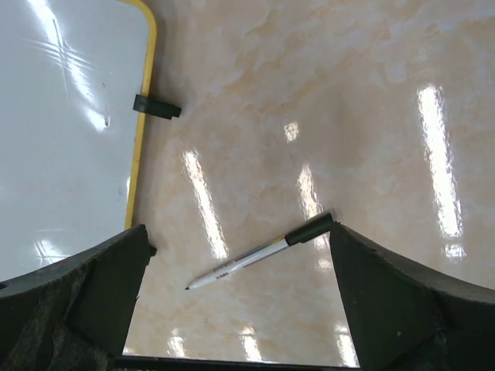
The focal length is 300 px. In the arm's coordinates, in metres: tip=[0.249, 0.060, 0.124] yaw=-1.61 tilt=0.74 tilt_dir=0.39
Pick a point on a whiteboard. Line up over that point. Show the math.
Whiteboard: at (73, 58)
Going straight down, the gripper lands at: (290, 186)
Offset right in the image ≈ -0.152 m
Offset up in the image ≈ 0.097 m
Image right, in the arm's axes = (cos(yaw), sin(yaw)) = (cos(-1.61), sin(-1.61)) = (-0.039, -0.999)
Image up, in the arm's axes = (-sin(yaw), cos(yaw)) = (0.999, -0.039)
Move = offset right * image right + offset up * image up = -0.152 * (-0.039, -0.999) + 0.097 * (0.999, -0.039) = (0.103, 0.148) m
Goal = tip + move = (0.249, 0.060) + (0.103, 0.148) = (0.352, 0.208) m
Length of the move = sqrt(0.103^2 + 0.148^2) = 0.180 m
Already lined up (within 0.02 m)? 0.180 >= 0.02, so no
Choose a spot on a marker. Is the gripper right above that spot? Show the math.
Marker: at (320, 224)
Going straight down, the gripper lands at: (290, 186)
Offset right in the image ≈ 0.027 m
Offset up in the image ≈ -0.029 m
Image right, in the arm's axes = (cos(yaw), sin(yaw)) = (cos(-1.61), sin(-1.61)) = (-0.039, -0.999)
Image up, in the arm's axes = (-sin(yaw), cos(yaw)) = (0.999, -0.039)
Move = offset right * image right + offset up * image up = 0.027 * (-0.039, -0.999) + (-0.029) * (0.999, -0.039) = (-0.030, -0.026) m
Goal = tip + move = (0.249, 0.060) + (-0.030, -0.026) = (0.219, 0.034) m
Length of the move = sqrt((-0.030)^2 + (-0.026)^2) = 0.040 m
Lined up (within 0.02 m)? 0.040 >= 0.02, so no
